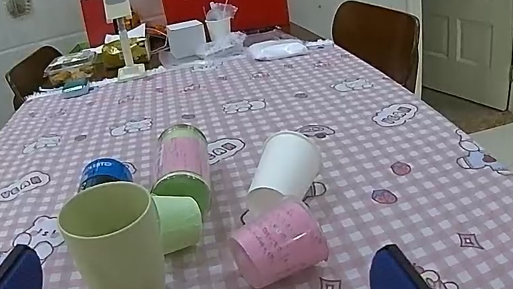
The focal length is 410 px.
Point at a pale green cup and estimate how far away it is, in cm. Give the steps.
Pixel: (181, 218)
Edges: (175, 196), (185, 247)
Size in the image = sqrt((185 - 175)**2 + (247 - 196)**2) = 52 px
Actual size ~ 5.2 cm
Distance from the camera = focal length * actual size / size in the image = 410 * 5.2 / 52 = 41.0 cm
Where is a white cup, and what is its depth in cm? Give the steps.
Pixel: (289, 164)
Edges: (257, 168), (309, 186)
Size in the image = sqrt((309 - 257)**2 + (186 - 168)**2) = 55 px
Actual size ~ 5.9 cm
Distance from the camera = focal length * actual size / size in the image = 410 * 5.9 / 55 = 44.0 cm
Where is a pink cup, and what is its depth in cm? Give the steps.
Pixel: (281, 242)
Edges: (236, 260), (318, 224)
Size in the image = sqrt((318 - 236)**2 + (260 - 224)**2) = 90 px
Actual size ~ 7.7 cm
Distance from the camera = focal length * actual size / size in the image = 410 * 7.7 / 90 = 35.1 cm
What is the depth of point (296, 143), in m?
0.449
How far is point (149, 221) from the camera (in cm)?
30.7
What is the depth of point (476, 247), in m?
0.327
